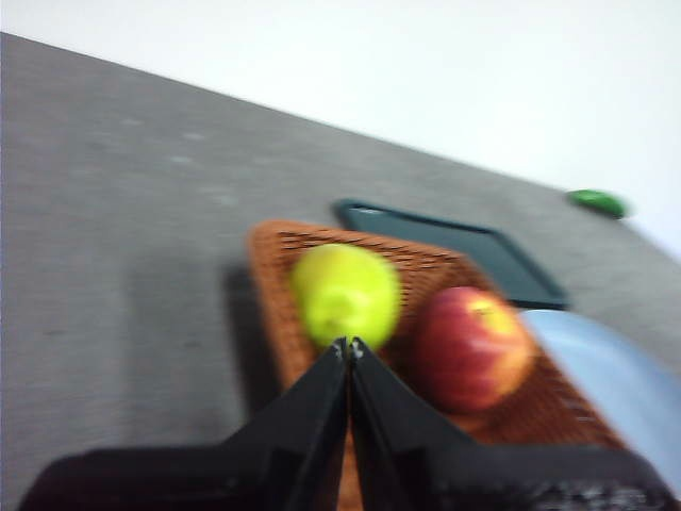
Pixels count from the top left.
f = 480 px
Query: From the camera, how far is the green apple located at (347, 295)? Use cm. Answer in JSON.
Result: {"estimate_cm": 26.4}
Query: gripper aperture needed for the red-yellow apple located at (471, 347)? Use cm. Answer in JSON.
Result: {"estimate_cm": 7.0}
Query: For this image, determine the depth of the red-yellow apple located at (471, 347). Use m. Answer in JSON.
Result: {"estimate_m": 0.279}
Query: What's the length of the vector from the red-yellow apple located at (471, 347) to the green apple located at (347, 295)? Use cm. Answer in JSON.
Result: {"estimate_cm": 8.0}
